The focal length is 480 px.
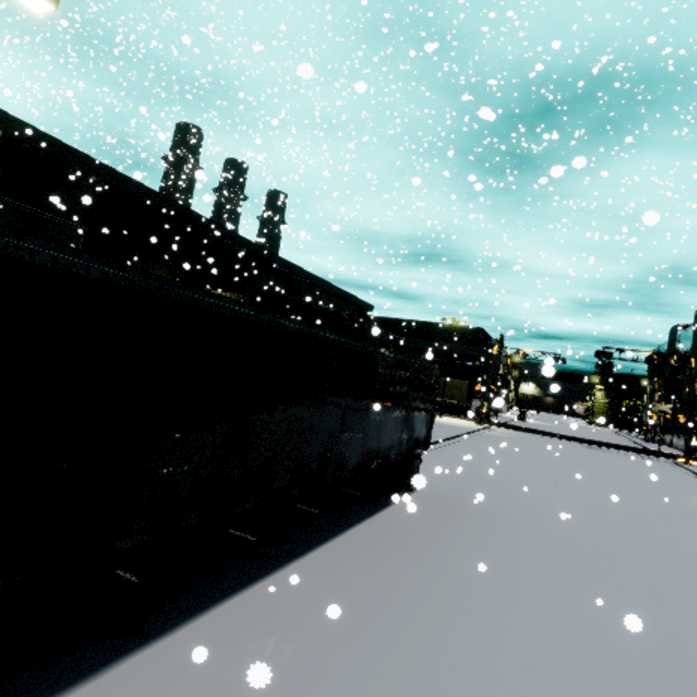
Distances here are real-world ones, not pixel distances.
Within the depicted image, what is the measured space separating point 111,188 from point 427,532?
2121 cm

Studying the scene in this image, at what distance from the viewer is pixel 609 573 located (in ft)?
34.7

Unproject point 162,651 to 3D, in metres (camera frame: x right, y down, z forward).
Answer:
(-2.04, 3.32, 5.67)

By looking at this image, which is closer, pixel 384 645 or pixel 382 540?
pixel 384 645

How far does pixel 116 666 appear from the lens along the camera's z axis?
531cm

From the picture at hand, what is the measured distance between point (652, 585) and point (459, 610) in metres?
5.32

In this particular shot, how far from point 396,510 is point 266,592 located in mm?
6081

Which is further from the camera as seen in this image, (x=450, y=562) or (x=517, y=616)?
(x=450, y=562)

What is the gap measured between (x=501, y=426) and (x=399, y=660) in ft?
146

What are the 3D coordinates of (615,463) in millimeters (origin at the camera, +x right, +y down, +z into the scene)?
(18512, 7868, 33352)

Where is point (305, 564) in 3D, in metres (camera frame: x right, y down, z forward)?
(-0.72, 3.66, 8.58)

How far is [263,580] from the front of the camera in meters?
7.74

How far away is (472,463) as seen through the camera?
2302 centimetres

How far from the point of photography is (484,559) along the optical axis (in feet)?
33.5

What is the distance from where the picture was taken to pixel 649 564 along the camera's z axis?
11669 mm

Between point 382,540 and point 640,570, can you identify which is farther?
point 640,570

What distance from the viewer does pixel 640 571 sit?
11.0 m

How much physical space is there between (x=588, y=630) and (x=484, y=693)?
2982 mm

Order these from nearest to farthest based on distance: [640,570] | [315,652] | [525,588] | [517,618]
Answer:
[315,652] < [517,618] < [525,588] < [640,570]

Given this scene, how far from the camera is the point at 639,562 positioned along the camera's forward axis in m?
11.7

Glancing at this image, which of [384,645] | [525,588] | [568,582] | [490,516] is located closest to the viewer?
[384,645]

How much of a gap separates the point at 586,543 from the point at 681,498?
13965 millimetres

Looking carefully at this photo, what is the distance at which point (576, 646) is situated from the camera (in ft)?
23.6
